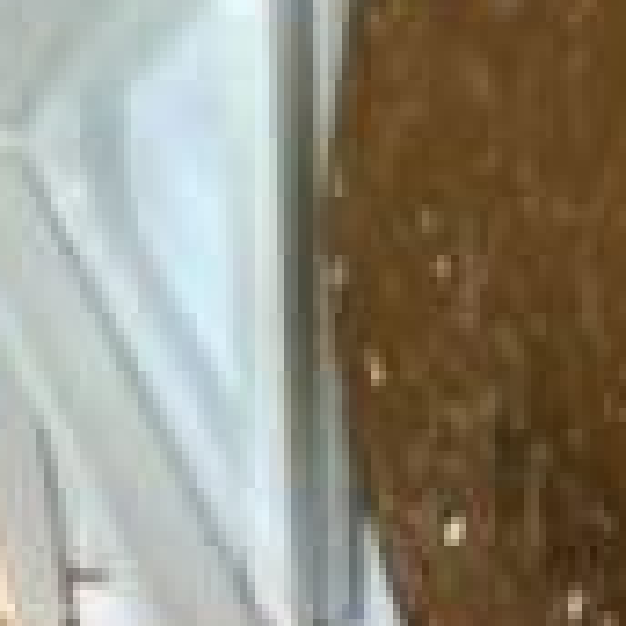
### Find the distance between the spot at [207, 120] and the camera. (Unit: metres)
0.125 m

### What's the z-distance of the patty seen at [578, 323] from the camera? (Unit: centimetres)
6.4 cm

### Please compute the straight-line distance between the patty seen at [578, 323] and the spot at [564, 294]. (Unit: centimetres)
0.2 cm

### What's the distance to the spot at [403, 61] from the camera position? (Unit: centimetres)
7.9 cm

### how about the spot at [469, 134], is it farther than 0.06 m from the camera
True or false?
true

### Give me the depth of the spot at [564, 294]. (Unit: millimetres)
65 mm

